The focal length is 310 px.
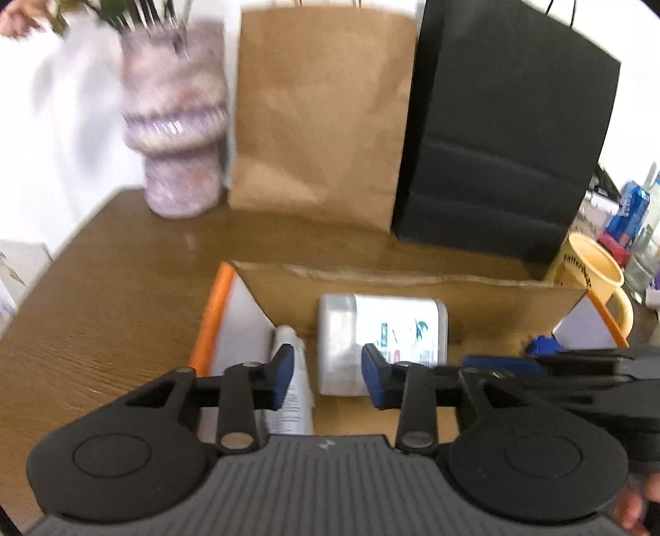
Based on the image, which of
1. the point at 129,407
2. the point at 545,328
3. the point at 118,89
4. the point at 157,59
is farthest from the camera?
the point at 118,89

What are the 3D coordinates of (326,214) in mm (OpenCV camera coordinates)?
(-2, -74, 373)

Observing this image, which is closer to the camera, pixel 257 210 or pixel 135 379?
pixel 135 379

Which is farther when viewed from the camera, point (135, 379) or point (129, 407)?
point (135, 379)

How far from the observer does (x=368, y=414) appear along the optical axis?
0.20 metres

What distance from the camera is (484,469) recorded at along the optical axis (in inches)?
1.79

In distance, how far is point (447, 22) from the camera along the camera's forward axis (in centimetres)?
20.6

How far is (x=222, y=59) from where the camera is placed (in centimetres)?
27.6

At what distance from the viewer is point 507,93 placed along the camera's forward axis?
0.799 ft

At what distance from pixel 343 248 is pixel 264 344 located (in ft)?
0.55

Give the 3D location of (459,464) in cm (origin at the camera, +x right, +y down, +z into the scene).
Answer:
(2.6, 3.8, 4.9)

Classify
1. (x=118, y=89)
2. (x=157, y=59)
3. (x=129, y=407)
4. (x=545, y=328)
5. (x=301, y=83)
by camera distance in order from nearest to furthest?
(x=129, y=407), (x=157, y=59), (x=545, y=328), (x=301, y=83), (x=118, y=89)

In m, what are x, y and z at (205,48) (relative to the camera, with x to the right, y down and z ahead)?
(-0.128, -0.236, 0.238)

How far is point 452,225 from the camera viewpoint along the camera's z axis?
351mm

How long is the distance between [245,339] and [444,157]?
0.27 metres

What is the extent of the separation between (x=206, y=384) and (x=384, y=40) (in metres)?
0.35

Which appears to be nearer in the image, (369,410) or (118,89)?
(369,410)

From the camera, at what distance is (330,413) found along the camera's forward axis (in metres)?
0.20

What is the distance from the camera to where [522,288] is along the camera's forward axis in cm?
22.1

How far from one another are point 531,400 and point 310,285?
0.16 meters

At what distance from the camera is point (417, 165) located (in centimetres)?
31.0

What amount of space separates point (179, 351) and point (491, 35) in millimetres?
414
